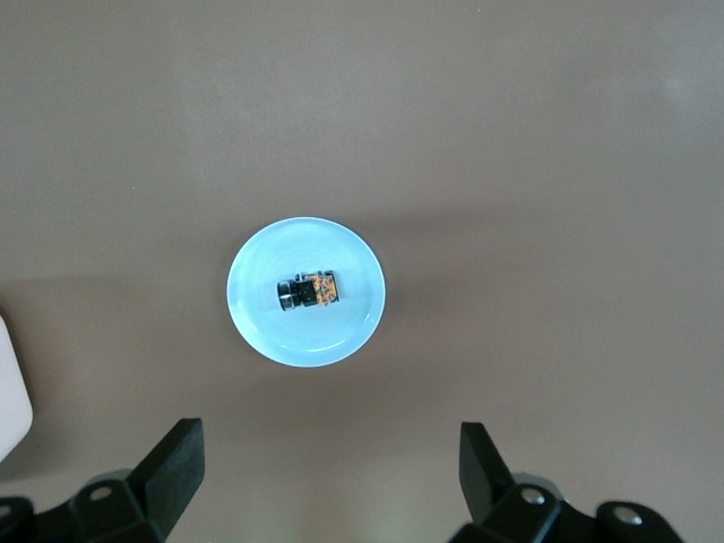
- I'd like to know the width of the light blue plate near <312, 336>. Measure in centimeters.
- Around 18.4 cm, I'd say.
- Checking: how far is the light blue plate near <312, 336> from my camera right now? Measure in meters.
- Estimated at 0.542 m.
